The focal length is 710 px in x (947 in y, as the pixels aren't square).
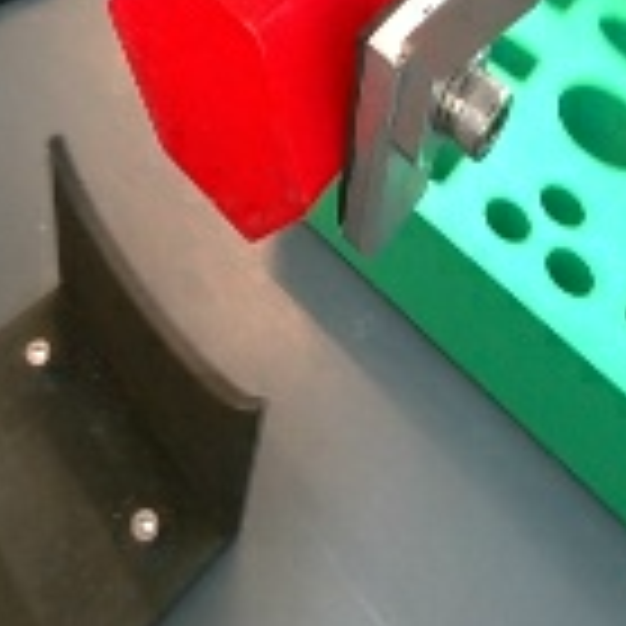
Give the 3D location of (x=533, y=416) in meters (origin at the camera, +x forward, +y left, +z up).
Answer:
(0.334, -0.099, -0.035)

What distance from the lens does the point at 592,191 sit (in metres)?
0.352

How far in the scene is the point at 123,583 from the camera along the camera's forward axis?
0.859ft

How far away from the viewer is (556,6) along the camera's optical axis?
1.508ft

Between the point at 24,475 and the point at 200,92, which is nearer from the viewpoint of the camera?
the point at 200,92

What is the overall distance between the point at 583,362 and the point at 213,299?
164 mm

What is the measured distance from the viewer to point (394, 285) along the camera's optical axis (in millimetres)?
353

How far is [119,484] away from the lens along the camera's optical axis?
0.914ft

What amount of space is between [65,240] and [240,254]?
9.5cm

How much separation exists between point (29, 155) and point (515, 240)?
0.819 ft

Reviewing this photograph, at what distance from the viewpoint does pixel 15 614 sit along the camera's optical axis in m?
0.241

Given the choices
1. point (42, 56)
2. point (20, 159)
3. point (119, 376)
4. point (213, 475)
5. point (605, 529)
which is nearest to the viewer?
point (213, 475)

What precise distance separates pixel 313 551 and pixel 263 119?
0.195 metres

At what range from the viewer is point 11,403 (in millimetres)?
284

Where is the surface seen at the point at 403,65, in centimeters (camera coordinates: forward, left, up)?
(11.4, -1.4, 3.0)

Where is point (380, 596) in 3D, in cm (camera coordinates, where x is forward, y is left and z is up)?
(28.9, -2.6, -8.4)

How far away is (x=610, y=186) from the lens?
0.357 m

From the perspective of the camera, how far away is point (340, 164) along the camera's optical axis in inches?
5.56

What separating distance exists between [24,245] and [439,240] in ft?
0.646

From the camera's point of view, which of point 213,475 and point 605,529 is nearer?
point 213,475

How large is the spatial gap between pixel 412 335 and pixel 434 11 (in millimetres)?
248

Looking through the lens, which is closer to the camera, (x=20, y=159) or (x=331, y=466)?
(x=331, y=466)

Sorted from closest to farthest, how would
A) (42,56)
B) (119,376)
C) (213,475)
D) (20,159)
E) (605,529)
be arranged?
(213,475)
(119,376)
(605,529)
(20,159)
(42,56)
